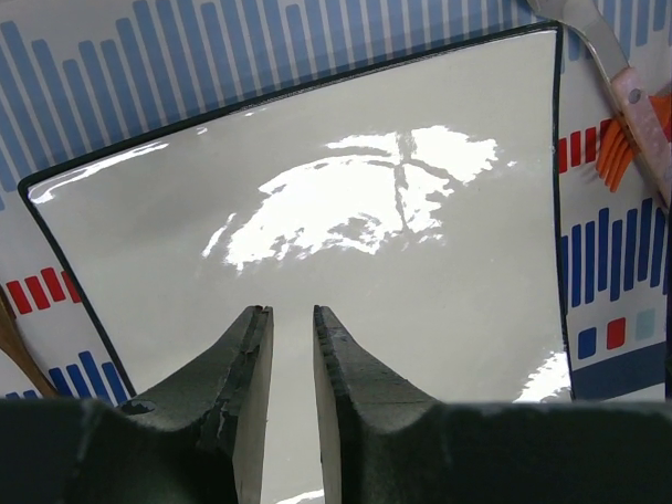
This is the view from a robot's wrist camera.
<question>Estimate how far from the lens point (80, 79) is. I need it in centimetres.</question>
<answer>about 18.0 centimetres</answer>
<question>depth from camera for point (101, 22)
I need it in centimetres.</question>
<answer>about 17.6 centimetres</answer>
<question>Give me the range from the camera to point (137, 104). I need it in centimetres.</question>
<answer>about 18.8 centimetres</answer>
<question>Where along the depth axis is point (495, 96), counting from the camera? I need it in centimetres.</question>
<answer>about 20.6 centimetres</answer>
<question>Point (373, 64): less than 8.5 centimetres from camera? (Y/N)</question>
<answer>N</answer>
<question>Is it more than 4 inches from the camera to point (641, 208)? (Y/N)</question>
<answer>Y</answer>
